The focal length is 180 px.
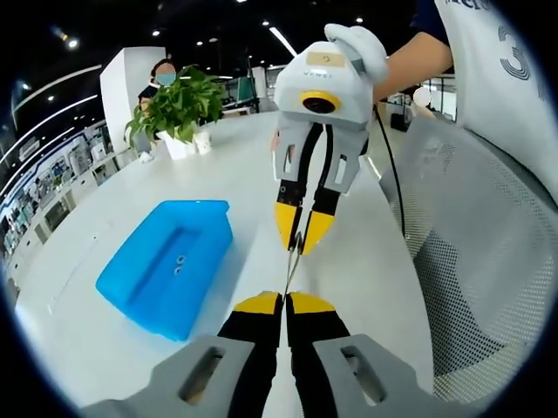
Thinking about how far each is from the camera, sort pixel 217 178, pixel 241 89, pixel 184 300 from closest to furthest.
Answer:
pixel 184 300
pixel 217 178
pixel 241 89

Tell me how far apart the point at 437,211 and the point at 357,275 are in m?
0.155

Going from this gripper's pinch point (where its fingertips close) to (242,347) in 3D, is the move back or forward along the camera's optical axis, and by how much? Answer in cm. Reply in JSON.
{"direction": "back", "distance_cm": 6.4}

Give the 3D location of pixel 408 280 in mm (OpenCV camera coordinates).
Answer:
(136, 76, 154)

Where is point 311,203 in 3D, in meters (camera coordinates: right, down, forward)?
(0.046, -0.011, 0.289)

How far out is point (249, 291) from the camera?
6.76 inches

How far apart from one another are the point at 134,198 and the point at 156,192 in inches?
3.45

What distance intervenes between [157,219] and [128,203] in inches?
10.93

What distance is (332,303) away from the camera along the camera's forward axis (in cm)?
15.3

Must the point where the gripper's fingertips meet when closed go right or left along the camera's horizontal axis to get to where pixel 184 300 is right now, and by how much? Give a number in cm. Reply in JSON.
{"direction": "left", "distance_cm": 9.0}

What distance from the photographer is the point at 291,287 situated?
17.2cm

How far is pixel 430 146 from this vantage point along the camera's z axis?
0.695ft

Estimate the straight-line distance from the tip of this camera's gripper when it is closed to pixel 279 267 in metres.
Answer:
0.079

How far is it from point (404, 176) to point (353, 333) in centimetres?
26.6

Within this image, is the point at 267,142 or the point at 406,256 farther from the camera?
the point at 267,142

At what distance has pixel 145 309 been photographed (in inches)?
5.63

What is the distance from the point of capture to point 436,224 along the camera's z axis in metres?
0.187

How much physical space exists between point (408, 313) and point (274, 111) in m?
1.752

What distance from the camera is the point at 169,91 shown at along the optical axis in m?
0.441

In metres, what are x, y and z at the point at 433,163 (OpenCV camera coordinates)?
(0.233, -0.073, 0.206)

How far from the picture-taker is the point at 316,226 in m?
0.165

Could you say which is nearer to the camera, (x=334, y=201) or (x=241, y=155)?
(x=334, y=201)

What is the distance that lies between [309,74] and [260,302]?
135 millimetres

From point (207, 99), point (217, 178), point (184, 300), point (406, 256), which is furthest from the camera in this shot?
point (207, 99)

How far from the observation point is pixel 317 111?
116mm

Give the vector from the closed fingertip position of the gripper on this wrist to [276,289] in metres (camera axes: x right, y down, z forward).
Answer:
(-0.009, 0.020, 0.056)

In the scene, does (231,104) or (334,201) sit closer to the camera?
(334,201)
